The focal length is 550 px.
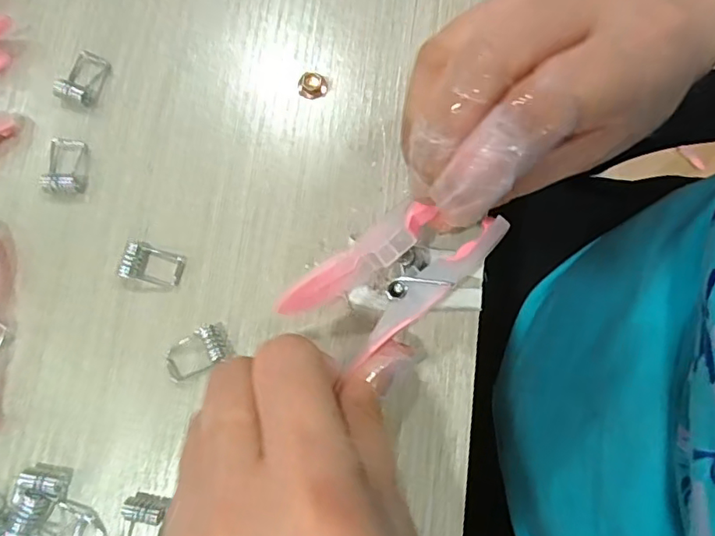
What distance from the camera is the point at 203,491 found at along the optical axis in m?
0.134

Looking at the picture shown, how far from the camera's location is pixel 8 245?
21.8 centimetres

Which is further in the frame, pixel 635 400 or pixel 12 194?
pixel 635 400

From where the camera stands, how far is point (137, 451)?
0.200m

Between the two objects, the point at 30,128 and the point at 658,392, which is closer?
the point at 30,128

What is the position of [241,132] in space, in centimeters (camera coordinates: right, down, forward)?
(-4.7, -5.5, 22.3)

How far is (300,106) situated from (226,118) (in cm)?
3.1

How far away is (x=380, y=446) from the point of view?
16.6cm

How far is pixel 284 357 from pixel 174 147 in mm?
121

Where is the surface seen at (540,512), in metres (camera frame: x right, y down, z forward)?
(0.098, 0.131, 0.295)

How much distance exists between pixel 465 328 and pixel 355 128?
3.57 inches

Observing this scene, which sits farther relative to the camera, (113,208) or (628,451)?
(628,451)

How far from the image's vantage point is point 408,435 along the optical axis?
198 mm

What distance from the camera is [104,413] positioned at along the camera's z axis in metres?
0.204

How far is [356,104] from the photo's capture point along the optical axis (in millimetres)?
224

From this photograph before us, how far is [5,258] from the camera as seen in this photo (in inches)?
8.53

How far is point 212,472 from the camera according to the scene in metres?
0.135

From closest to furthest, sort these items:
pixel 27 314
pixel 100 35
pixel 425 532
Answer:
1. pixel 425 532
2. pixel 27 314
3. pixel 100 35

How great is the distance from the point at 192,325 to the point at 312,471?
0.331 ft

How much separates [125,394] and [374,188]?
0.123 m

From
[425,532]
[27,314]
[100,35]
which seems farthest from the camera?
[100,35]

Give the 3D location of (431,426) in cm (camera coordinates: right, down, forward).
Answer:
(2.7, 5.7, 19.9)
